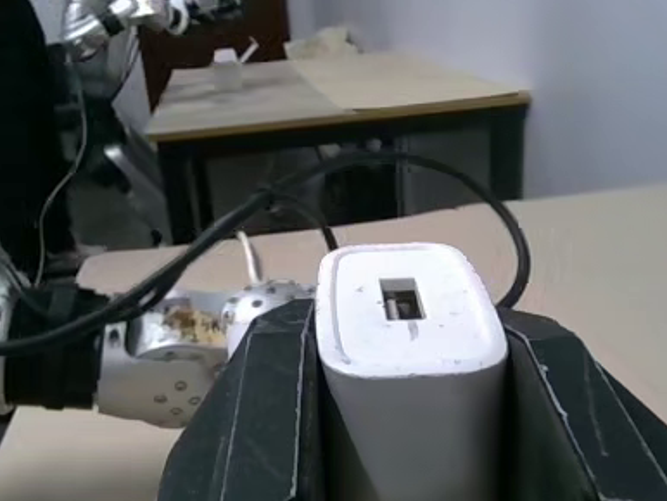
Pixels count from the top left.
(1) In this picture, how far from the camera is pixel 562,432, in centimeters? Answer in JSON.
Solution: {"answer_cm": 6.5}
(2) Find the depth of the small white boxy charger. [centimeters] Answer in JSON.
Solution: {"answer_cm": 7.4}
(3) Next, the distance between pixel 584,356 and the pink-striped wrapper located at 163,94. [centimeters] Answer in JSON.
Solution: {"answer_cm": null}
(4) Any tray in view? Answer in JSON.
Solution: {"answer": false}
